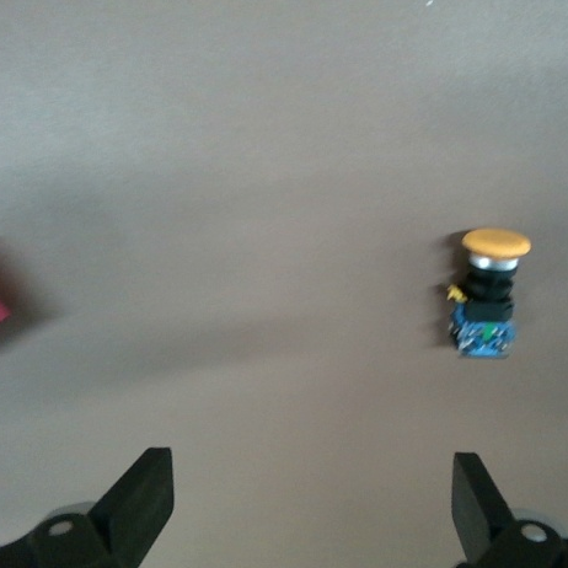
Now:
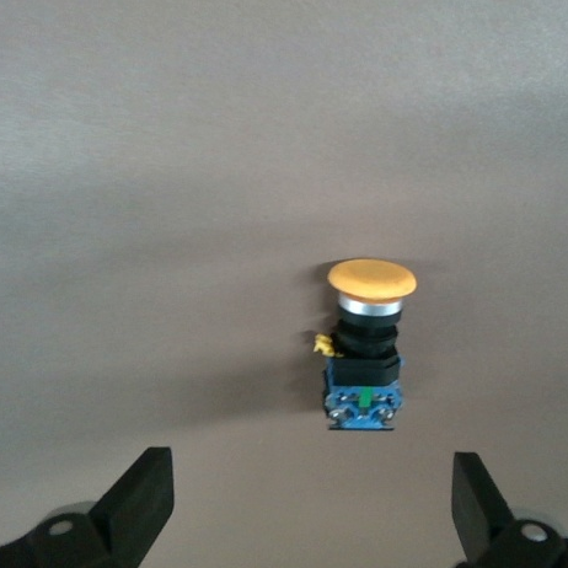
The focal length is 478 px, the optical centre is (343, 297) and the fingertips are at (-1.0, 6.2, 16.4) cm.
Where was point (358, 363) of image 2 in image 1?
[483, 306]
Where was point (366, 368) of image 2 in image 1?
[490, 309]
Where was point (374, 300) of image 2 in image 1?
[498, 258]
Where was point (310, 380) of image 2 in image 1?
[442, 321]
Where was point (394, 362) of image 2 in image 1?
[509, 305]
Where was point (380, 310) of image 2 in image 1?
[502, 265]
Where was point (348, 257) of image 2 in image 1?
[476, 227]
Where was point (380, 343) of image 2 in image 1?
[501, 290]
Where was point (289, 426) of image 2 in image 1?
[424, 356]
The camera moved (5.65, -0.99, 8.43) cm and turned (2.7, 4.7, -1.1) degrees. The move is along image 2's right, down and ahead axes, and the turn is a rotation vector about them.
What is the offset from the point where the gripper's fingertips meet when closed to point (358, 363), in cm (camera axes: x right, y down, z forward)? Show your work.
In image 1: (483, 306)
Lens distortion: small
Corrected for the turn = (483, 306) rotated by (-2.7, -4.7, 1.1) degrees = (441, 330)
Parallax in x = 441 - 358 = 83 px
Pixels from centre = 441 - 343 = 98 px
Depth = (focal length * move right - pixels from centre * move ahead) / parallax = (478 * 5.65 - 98 * 8.43) / 83 = (2700.7 - 826.14) / 83 = 1874.56 / 83 = 22.6 cm
Right of the camera = (x - centre x) * depth / focal length = (358 - 343) * 22.6 / 478 = 0.7 cm
Down from the camera = (y - centre y) * depth / focal length = (363 - 297) * 22.6 / 478 = 3.1 cm
From the fingertips = (right, down, depth) - fingertips = (0.7, 3.1, 22.6) - (-1.0, 6.2, 16.4) = (1.7, -3.1, 6.2) cm
Between the fingers? no
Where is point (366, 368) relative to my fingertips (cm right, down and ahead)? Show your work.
In image 1: (490, 309)
Lens distortion: small
Corrected for the turn = (490, 309) rotated by (-2.7, -4.7, 1.1) degrees = (448, 333)
Parallax in x = 448 - 366 = 82 px
Pixels from centre = 448 - 343 = 105 px
Depth = (focal length * move right - pixels from centre * move ahead) / parallax = (478 * 5.65 - 105 * 8.43) / 82 = (2700.7 - 885.15) / 82 = 1815.55 / 82 = 22.1 cm
Right of the camera = (x - centre x) * depth / focal length = (366 - 343) * 22.1 / 478 = 1.1 cm
Down from the camera = (y - centre y) * depth / focal length = (368 - 297) * 22.1 / 478 = 3.3 cm
From the fingertips = (right, down, depth) - fingertips = (1.1, 3.3, 22.1) - (-1.0, 6.2, 16.4) = (2.1, -2.9, 5.7) cm
Between the fingers? no
